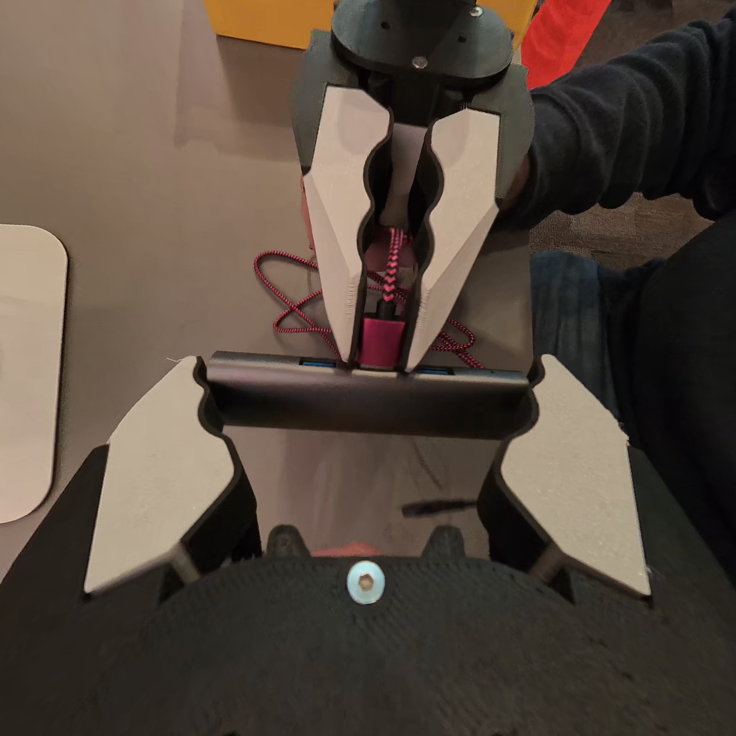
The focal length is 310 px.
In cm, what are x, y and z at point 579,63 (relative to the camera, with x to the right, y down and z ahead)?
(87.5, -126.2, 127.8)

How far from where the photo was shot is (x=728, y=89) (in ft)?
0.80

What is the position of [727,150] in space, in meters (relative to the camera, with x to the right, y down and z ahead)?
(0.307, -0.186, 0.264)

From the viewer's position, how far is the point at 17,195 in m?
0.25

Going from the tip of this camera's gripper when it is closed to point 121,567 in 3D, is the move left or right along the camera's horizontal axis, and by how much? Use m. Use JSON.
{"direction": "left", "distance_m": 0.043}

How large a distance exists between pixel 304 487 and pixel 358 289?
0.700 feet

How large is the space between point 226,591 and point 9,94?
437mm

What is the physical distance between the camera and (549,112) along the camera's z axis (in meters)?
0.23

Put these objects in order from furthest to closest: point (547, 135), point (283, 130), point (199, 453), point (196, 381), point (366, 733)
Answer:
point (283, 130) → point (547, 135) → point (196, 381) → point (199, 453) → point (366, 733)

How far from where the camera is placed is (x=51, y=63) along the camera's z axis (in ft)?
0.87

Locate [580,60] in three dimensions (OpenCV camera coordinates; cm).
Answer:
(88.5, -127.8, 128.3)

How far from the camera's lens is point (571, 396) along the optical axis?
0.09 metres

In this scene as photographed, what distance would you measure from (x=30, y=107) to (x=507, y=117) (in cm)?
38.6

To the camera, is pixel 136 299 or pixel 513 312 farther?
pixel 513 312

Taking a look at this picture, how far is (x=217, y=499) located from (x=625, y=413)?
1.216 ft

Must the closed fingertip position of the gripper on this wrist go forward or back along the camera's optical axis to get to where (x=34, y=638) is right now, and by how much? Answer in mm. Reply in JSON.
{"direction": "back", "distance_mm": 96}

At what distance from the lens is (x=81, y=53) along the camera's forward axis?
0.27m

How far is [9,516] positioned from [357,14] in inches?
14.59

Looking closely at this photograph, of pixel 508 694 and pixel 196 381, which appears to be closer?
pixel 508 694

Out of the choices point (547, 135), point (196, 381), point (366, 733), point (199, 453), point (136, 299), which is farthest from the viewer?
point (136, 299)

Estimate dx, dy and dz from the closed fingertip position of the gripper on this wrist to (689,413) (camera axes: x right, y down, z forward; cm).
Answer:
(25.6, 4.6, 10.3)

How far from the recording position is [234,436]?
25.7cm

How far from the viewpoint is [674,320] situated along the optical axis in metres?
0.26

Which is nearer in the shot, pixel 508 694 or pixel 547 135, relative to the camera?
pixel 508 694

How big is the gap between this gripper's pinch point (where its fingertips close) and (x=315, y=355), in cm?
14.5

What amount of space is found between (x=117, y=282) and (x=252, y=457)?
0.18 metres

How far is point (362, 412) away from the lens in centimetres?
10.8
